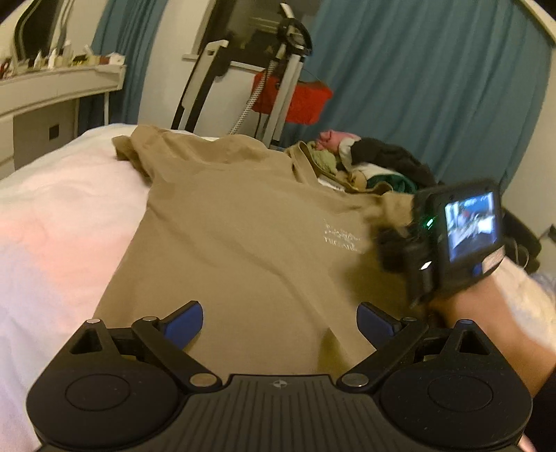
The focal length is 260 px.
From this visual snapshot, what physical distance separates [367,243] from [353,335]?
0.163 metres

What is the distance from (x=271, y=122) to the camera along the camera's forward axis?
893 mm

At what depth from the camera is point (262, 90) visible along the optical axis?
0.898 metres

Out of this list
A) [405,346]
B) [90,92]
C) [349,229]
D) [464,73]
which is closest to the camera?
[405,346]

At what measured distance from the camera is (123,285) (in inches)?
6.59

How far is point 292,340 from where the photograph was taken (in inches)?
7.41

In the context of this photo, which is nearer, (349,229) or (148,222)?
(148,222)

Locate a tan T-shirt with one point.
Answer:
(236, 226)

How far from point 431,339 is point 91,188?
13.38 inches

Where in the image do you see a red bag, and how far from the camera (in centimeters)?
[308, 104], 98.2 centimeters

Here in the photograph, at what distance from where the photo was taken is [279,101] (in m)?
0.838

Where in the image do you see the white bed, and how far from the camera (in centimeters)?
(59,216), 19.4 centimeters

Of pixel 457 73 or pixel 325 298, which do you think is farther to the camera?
pixel 457 73

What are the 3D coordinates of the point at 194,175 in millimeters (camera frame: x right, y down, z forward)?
(-111, -89, 311)

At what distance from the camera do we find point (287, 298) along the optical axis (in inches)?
8.66

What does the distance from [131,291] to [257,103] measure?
1037mm

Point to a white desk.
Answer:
[52,94]

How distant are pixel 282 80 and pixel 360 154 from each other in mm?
467

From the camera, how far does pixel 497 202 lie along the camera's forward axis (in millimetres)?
141

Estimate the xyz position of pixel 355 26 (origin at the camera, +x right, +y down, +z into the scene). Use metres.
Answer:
(0.393, -1.171, 0.990)

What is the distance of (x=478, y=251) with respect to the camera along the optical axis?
14.3 centimetres
